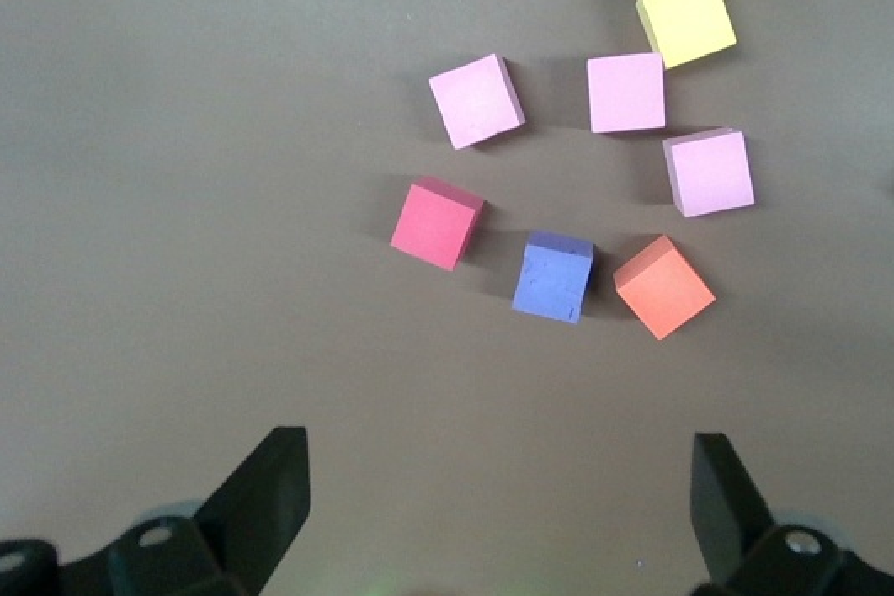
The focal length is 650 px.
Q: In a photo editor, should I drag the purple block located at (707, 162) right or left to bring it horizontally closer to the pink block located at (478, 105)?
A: left
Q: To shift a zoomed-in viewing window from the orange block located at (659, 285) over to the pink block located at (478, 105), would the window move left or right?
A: left
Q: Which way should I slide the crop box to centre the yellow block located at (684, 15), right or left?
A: right
